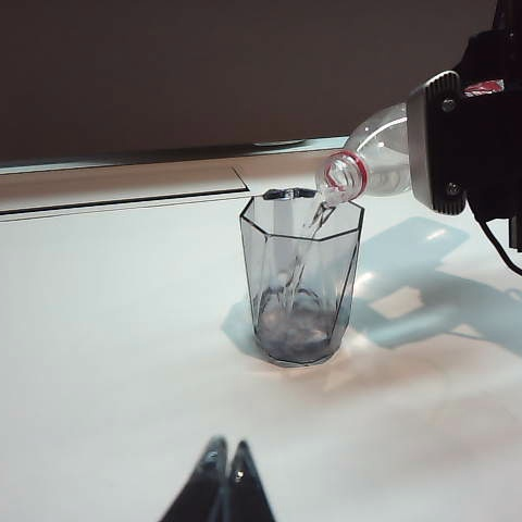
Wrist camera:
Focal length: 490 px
the mug at [301, 285] forward distance from tips along the tool axis ... 195 millimeters
the mug at [301, 285] left/right of gripper ... right
